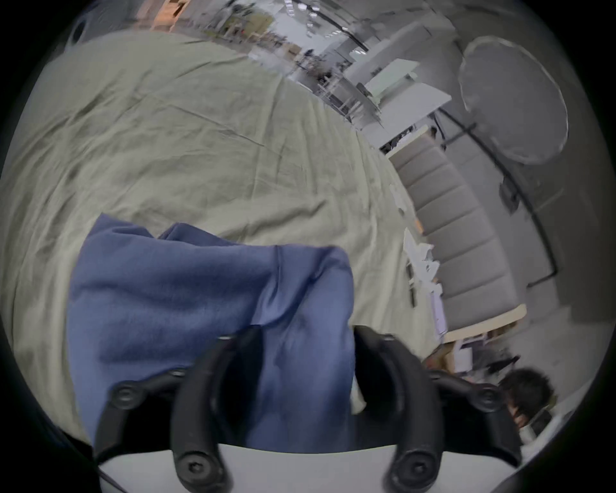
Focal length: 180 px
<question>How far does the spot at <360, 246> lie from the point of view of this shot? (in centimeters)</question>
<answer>Close to 30.9 cm.</answer>
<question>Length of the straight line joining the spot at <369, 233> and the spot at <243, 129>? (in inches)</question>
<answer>It's about 11.7 in.</answer>
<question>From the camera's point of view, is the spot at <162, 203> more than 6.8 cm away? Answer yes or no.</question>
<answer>Yes</answer>
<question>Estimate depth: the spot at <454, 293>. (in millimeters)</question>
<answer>616 mm, roughly.</answer>
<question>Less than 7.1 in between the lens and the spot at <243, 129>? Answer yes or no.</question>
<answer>No</answer>
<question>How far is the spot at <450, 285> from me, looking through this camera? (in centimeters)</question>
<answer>Close to 64.3 cm.</answer>
